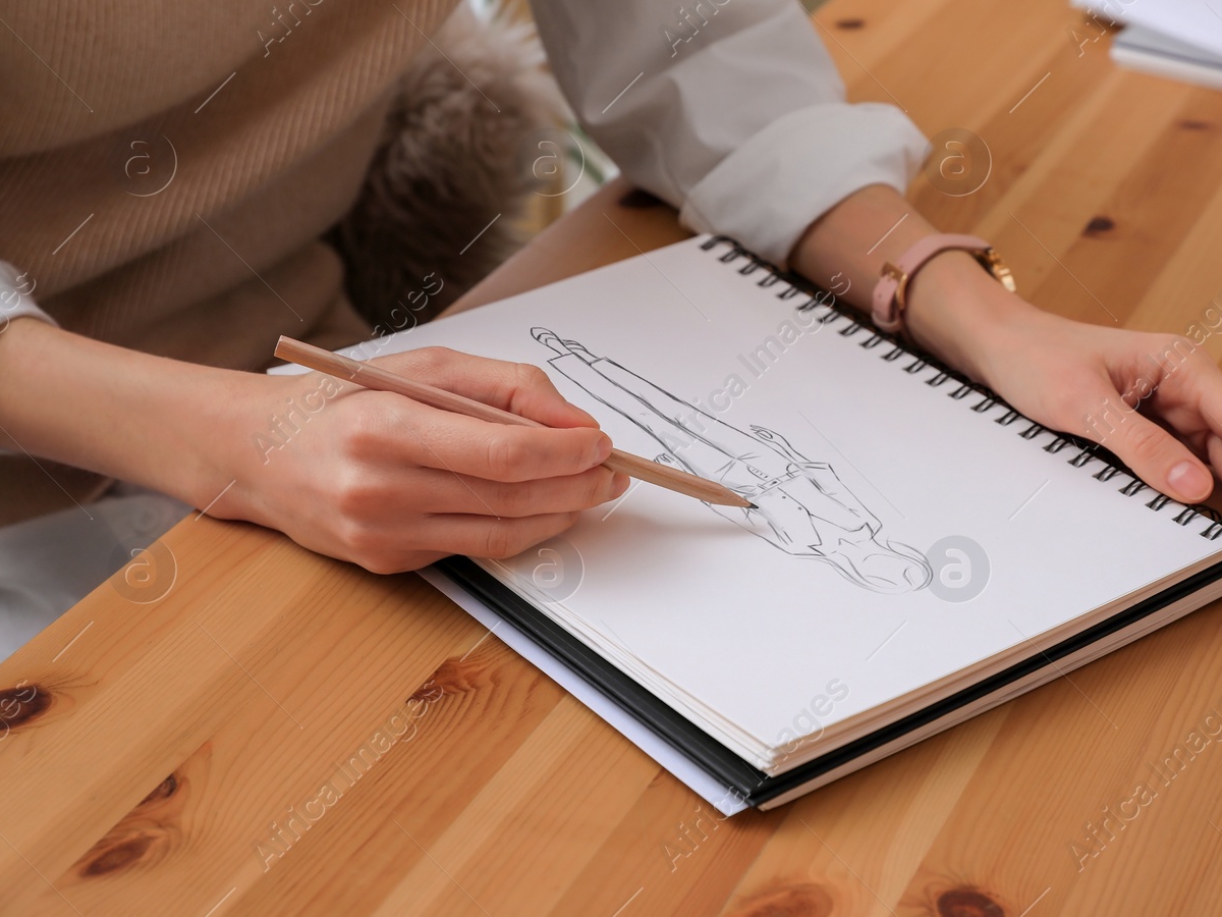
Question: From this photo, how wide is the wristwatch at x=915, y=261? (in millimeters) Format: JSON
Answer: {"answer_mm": 31}

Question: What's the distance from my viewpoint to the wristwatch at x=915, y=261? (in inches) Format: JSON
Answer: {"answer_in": 31.5}

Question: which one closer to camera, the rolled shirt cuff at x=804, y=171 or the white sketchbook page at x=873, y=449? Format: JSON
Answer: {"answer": "white sketchbook page"}

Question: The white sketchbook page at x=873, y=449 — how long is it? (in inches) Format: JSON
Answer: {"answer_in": 10.0}

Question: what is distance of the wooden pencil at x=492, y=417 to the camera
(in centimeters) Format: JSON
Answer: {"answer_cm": 66.1}

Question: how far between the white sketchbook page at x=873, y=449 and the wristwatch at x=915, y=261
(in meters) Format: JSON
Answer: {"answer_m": 0.116}

